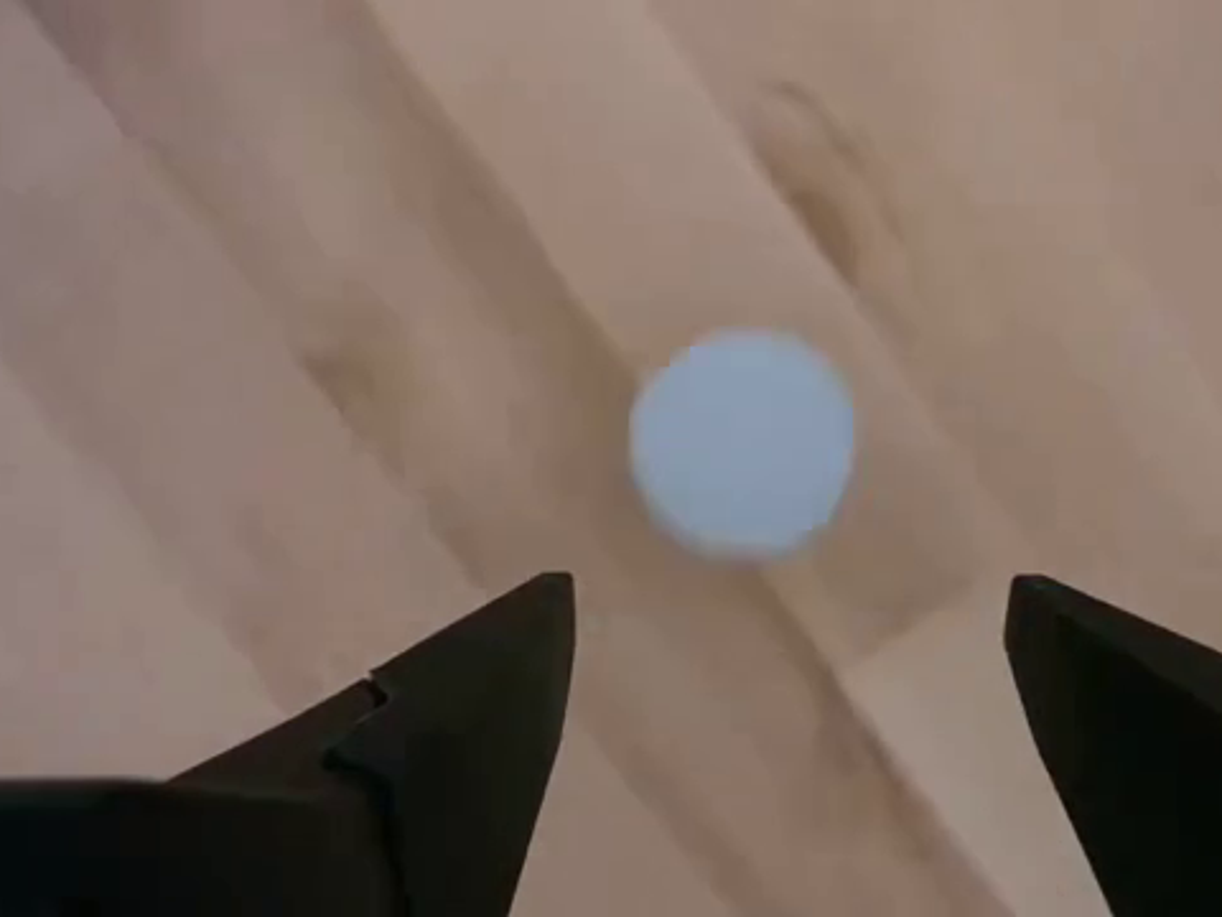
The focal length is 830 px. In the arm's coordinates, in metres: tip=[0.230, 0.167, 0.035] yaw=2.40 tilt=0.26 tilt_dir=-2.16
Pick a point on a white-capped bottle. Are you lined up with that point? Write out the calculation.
White-capped bottle: pixel (742, 441)
Going straight down, the gripper lands at: (793, 539)
Offset right in the image ~ -0.008 m
Offset up in the image ~ 0.022 m
Image right, in the arm's axes = (cos(yaw), sin(yaw)) = (cos(2.40), sin(2.40)) = (-0.737, 0.675)
Image up, in the arm's axes = (-sin(yaw), cos(yaw)) = (-0.675, -0.737)
Move = offset right * image right + offset up * image up = -0.008 * (-0.737, 0.675) + 0.022 * (-0.675, -0.737) = (-0.009, -0.022) m
New position = tip + move = (0.230, 0.167) + (-0.009, -0.022) = (0.221, 0.145) m
Length of the move = sqrt((-0.009)**2 + (-0.022)**2) = 0.024 m
Lined up (within 0.02 m)? 0.024 >= 0.02, so no
